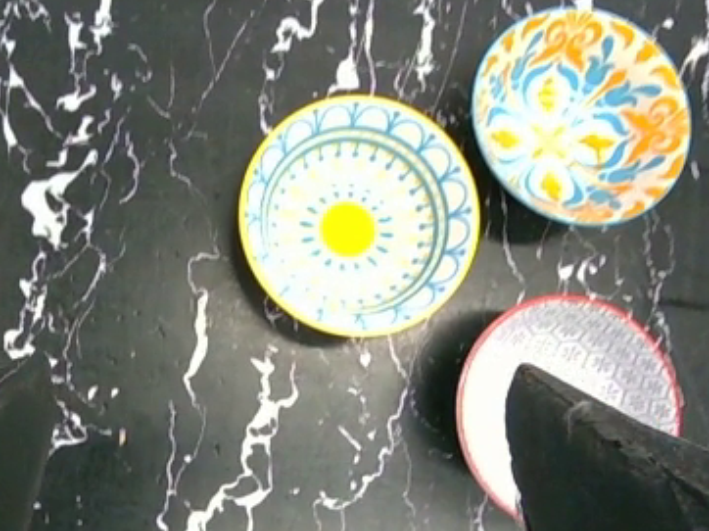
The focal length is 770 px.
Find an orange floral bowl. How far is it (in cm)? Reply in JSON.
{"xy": [580, 96], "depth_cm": 45.1}
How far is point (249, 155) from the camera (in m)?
0.439
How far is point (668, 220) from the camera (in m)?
0.462
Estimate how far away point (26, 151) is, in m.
0.426
